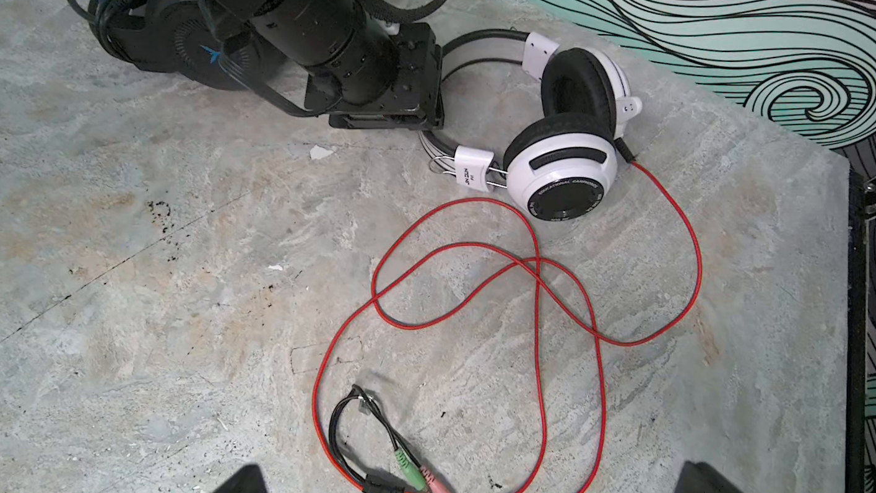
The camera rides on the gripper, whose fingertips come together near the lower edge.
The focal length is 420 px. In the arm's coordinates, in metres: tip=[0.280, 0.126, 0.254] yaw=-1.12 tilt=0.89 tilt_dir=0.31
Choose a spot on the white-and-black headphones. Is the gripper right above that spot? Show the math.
White-and-black headphones: pixel (556, 170)
Spot straight below the gripper: (411, 455)
Offset right in the image ~ 0.103 m
Offset up in the image ~ 0.198 m
Image right, in the arm's axes = (cos(yaw), sin(yaw)) = (cos(-1.12), sin(-1.12)) = (0.436, -0.900)
Image up, in the arm's axes = (-sin(yaw), cos(yaw)) = (0.900, 0.436)
Move = offset right * image right + offset up * image up = 0.103 * (0.436, -0.900) + 0.198 * (0.900, 0.436) = (0.223, -0.006) m
Goal = tip + move = (0.280, 0.126) + (0.223, -0.006) = (0.503, 0.120) m
Length of the move = sqrt(0.223**2 + (-0.006)**2) = 0.223 m
Lined up (within 0.02 m)? 0.223 >= 0.02, so no
